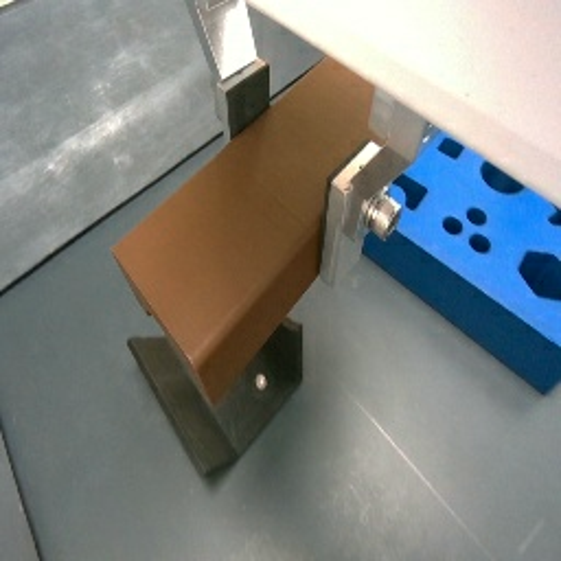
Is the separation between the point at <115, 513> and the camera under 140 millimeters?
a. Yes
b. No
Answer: b
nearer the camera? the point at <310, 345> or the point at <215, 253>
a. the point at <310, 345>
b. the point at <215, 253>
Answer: b
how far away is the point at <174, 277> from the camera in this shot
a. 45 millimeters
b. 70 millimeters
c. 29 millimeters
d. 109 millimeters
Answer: d
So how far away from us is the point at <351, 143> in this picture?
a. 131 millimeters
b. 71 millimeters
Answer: a
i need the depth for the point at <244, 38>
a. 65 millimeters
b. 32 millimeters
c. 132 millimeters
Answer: c
